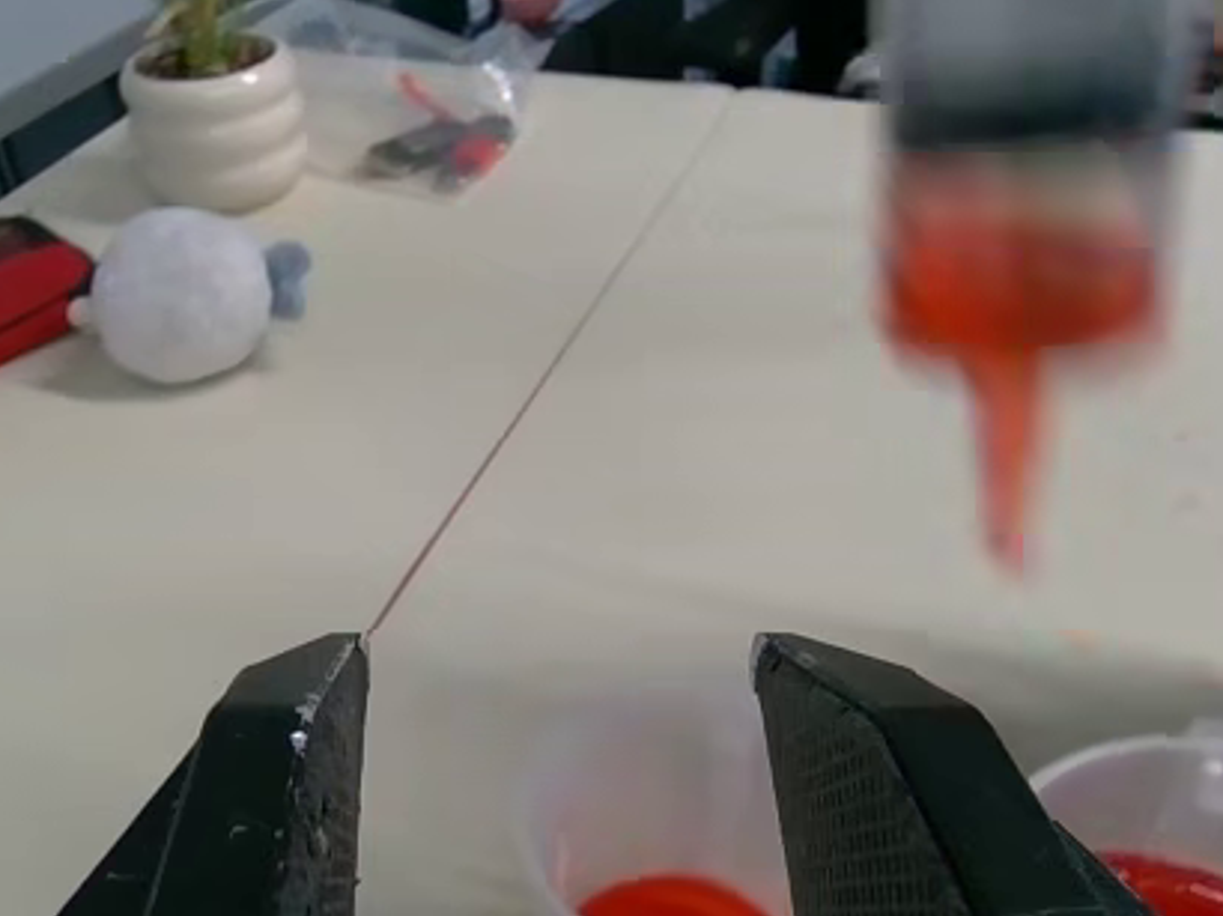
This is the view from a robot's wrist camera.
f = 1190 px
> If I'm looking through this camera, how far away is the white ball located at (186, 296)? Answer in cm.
The white ball located at (186, 296) sits about 50.6 cm away.
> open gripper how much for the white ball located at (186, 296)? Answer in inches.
My estimate is 3.1 in.
